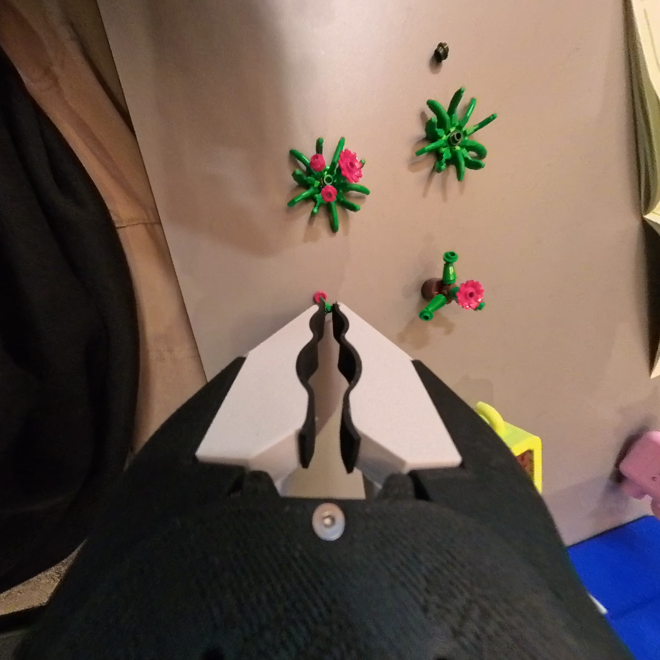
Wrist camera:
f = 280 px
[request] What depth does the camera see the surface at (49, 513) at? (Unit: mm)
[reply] Roughly 148 millimetres.
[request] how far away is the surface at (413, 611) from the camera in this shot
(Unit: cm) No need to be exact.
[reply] Roughly 4 centimetres.
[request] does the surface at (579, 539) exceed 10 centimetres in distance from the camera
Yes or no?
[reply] Yes.
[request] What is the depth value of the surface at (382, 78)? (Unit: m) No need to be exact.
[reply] Roughly 0.15 metres.
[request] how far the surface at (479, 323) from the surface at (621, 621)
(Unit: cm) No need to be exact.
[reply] Roughly 23 centimetres.
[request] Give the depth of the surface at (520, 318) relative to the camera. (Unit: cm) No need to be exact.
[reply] Roughly 19 centimetres.
